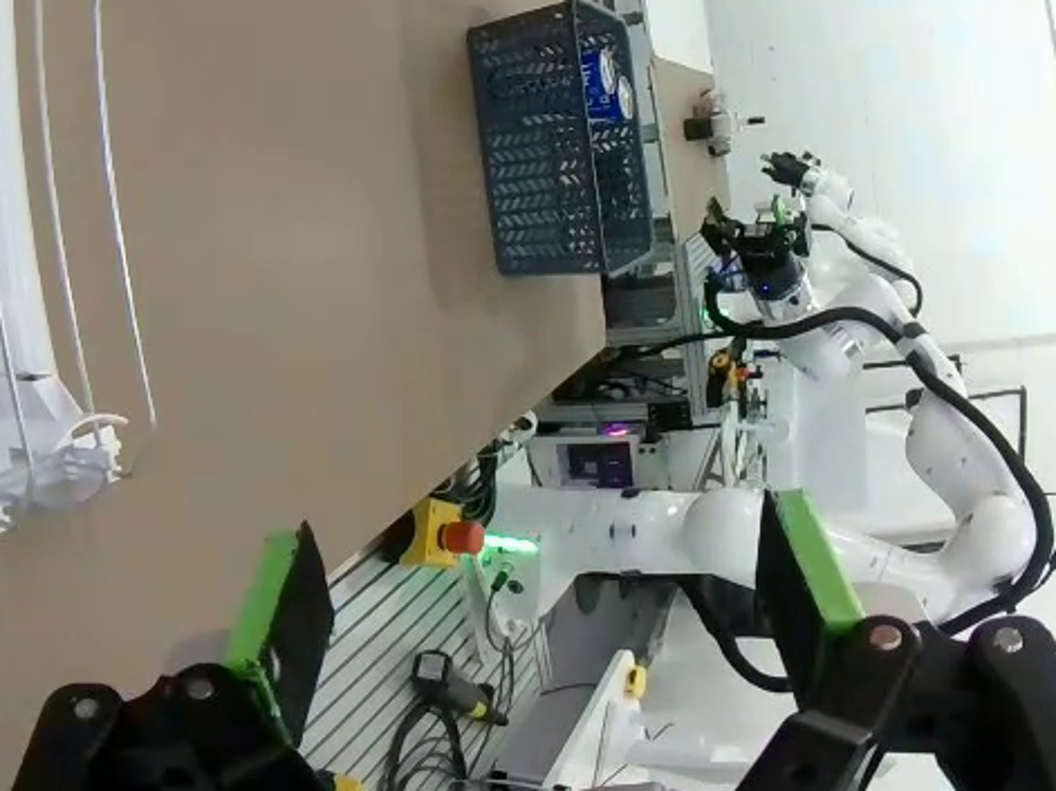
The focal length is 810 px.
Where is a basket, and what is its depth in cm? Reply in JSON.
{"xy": [568, 198], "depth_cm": 84.5}
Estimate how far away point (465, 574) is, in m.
1.05
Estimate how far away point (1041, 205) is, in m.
3.53
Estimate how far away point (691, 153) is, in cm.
291.3
